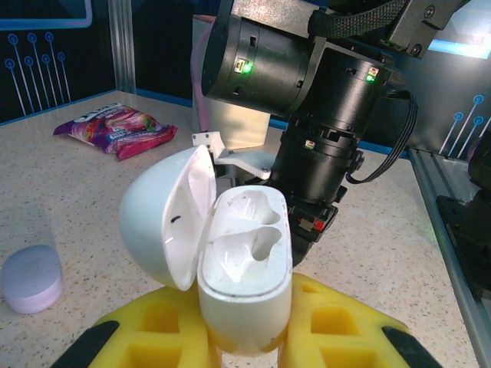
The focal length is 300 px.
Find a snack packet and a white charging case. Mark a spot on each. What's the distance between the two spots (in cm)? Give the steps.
Snack packet: pixel (121, 130), depth: about 47.3 cm
White charging case: pixel (181, 233), depth: about 6.5 cm
Gap in the image plane: about 20.6 cm
Depth gap = 47.3 - 6.5 = 40.8 cm
Total distance = sqrt(gap in the image plane^2 + depth gap^2) = sqrt(20.6^2 + 40.8^2) = 45.7 cm
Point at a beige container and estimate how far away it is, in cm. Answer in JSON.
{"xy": [241, 126], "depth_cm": 52.0}
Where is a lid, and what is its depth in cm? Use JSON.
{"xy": [166, 205], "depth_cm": 5.9}
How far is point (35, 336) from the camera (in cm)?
22.3
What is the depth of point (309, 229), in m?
0.211
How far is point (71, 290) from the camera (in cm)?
25.9
